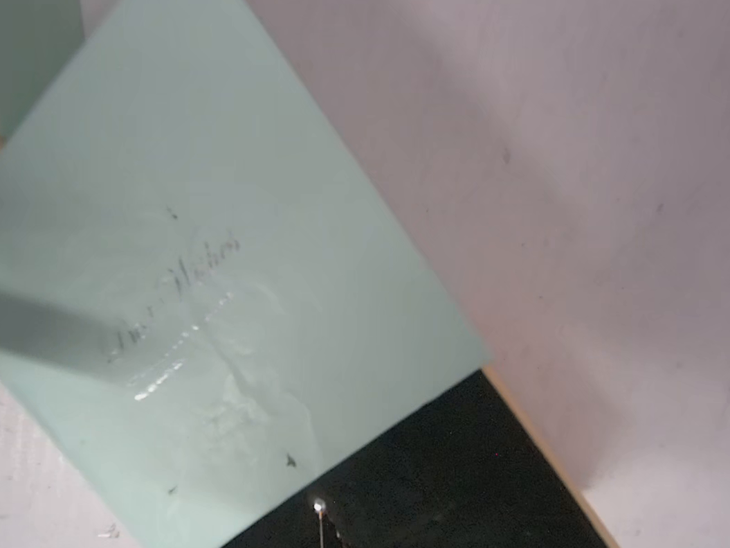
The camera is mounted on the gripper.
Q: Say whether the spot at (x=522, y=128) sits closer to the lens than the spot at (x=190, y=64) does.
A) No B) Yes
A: A)
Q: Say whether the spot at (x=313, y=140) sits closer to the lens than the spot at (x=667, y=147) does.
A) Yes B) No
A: A)
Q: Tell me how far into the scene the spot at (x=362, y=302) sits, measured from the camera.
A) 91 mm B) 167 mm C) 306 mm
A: A)
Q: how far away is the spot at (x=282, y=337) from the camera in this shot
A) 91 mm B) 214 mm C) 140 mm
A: A)
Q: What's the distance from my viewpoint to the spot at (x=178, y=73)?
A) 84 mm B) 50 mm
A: A)
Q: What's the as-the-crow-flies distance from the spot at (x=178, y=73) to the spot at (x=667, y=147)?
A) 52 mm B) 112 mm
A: B)
